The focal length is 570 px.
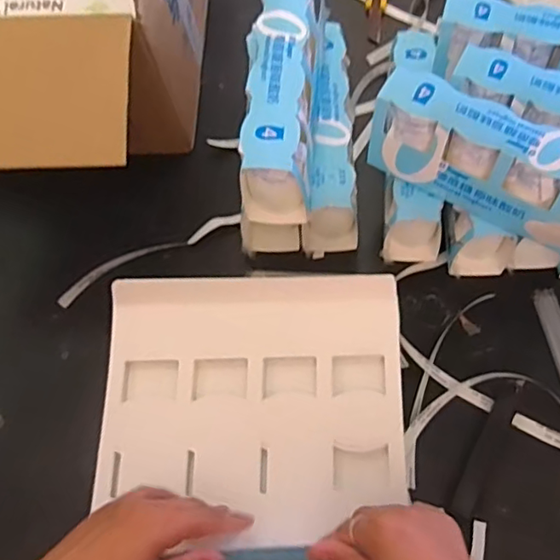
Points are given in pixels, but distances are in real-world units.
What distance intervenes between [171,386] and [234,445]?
8.2 centimetres

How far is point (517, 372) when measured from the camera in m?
0.593

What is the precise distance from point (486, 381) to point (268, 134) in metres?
0.342

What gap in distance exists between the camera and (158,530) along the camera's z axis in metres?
0.410

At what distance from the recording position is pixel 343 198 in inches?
23.95

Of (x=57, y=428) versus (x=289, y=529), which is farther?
(x=57, y=428)

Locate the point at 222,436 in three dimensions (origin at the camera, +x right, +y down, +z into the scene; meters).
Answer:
(-0.047, 0.143, 0.525)

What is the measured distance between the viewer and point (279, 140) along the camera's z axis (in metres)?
0.526

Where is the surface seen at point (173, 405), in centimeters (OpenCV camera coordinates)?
(-9.2, 11.7, 54.3)

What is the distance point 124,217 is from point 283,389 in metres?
0.328

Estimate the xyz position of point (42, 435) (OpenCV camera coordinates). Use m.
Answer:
(-0.240, 0.166, 0.638)

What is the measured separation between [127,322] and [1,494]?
0.226 meters

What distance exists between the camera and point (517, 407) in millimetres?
572

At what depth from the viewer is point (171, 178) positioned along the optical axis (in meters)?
0.746

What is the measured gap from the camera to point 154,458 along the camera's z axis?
0.524 m

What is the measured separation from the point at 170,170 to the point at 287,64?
0.814 feet

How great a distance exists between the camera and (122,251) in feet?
2.363

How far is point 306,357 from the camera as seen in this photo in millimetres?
540

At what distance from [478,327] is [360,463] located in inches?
8.82
